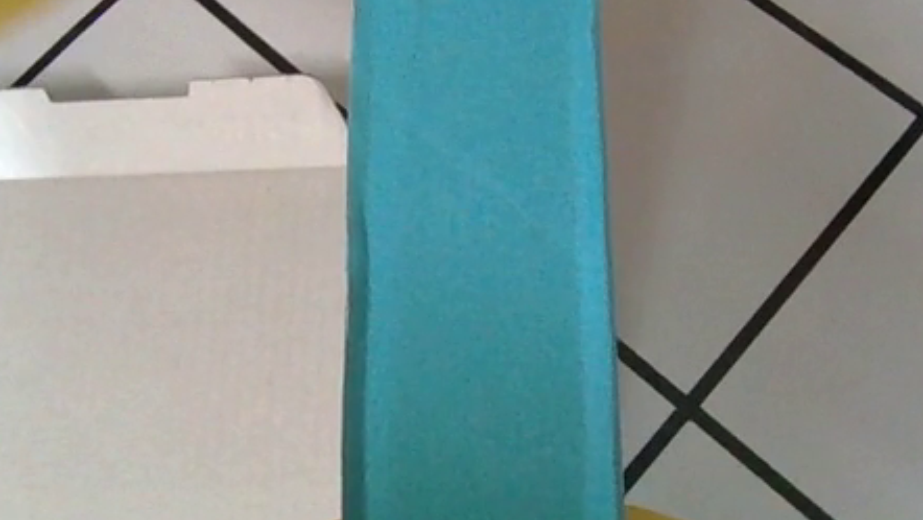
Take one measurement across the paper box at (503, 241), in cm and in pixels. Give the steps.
True size ≈ 2.4 cm
Edges: (349, 246), (606, 238)
Size in pixels = √((606 - 349)² + (246 - 238)²) = 257 px
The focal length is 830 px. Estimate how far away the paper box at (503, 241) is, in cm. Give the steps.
Distance from the camera = focal length · true size / size in pixels = 830 · 2.4 / 257 = 7.8 cm
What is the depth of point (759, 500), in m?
0.193
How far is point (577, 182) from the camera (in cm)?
7.9
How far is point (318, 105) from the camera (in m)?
0.224
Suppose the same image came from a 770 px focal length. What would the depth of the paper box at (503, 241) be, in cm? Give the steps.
Distance from the camera = focal length · true size / size in pixels = 770 · 2.4 / 257 = 7.2 cm
